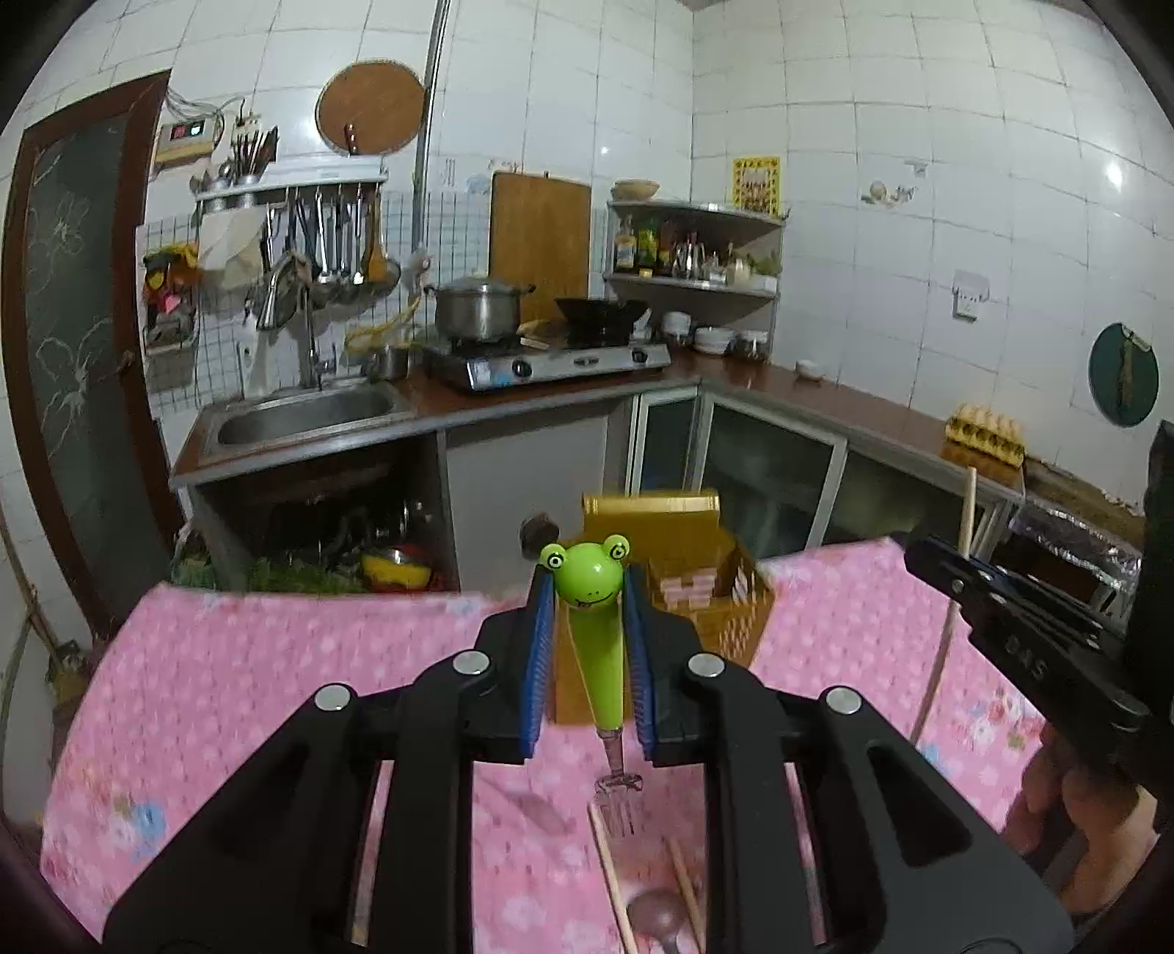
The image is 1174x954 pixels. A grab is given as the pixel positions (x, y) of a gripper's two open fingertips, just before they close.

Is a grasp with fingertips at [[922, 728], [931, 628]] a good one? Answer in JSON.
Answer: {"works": true}

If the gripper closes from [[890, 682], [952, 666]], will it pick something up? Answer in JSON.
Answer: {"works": true}

